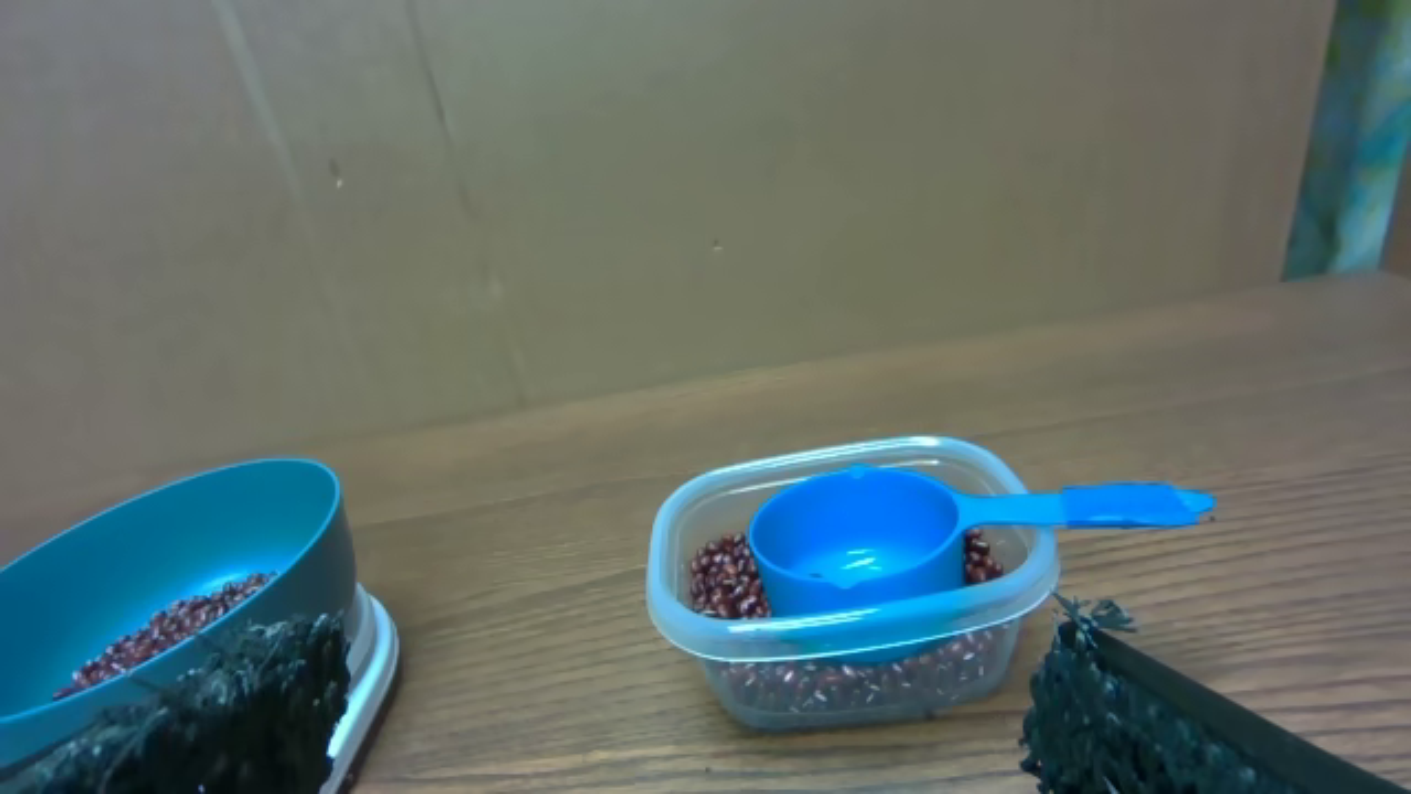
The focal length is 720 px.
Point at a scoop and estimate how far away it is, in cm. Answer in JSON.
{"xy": [860, 530], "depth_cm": 33.4}
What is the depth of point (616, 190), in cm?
57.8
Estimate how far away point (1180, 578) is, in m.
0.33
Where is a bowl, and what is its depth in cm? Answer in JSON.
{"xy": [248, 519], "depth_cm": 38.9}
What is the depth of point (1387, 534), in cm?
33.3
